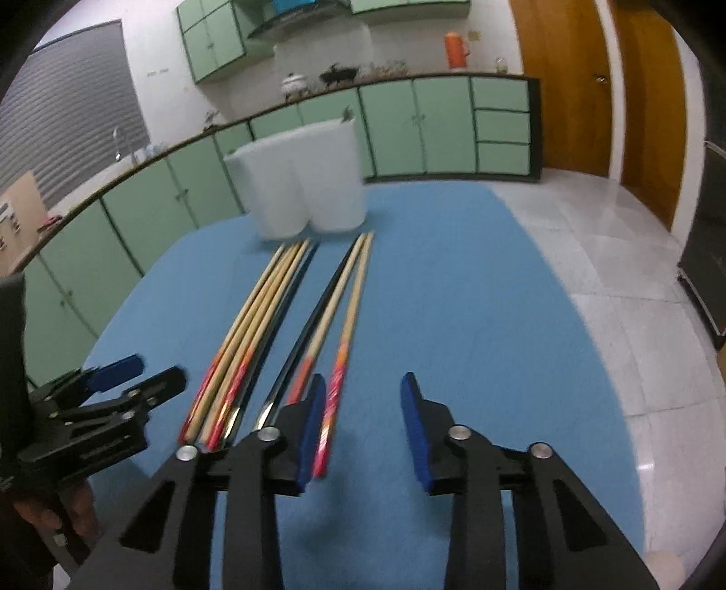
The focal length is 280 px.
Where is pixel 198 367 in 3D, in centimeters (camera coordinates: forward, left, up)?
(19.7, 13.4, -4.7)

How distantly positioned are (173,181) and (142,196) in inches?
9.23

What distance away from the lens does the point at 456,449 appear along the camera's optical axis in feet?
0.226

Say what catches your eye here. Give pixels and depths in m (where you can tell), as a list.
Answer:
- white two-compartment utensil holder [299,181]: 0.276 m
- tiled floor [612,272]
- blue mat [453,282]: 0.212 m

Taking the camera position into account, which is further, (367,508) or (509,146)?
(509,146)

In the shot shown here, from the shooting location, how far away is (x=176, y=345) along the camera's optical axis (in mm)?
224

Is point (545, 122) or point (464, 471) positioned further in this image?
point (545, 122)

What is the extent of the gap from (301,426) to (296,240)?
272 millimetres

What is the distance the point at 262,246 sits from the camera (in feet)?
1.082

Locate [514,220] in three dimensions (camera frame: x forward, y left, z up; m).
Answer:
(0.270, -0.171, 0.100)

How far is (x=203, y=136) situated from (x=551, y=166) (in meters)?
2.760

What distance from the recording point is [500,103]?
1238 mm

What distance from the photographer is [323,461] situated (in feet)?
0.424

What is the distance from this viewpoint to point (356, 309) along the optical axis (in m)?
0.211

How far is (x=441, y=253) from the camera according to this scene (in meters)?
0.245

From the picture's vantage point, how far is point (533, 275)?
0.200 m

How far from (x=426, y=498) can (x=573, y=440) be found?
8.3 centimetres

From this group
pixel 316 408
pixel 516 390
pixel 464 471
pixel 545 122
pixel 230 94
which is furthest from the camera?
pixel 230 94
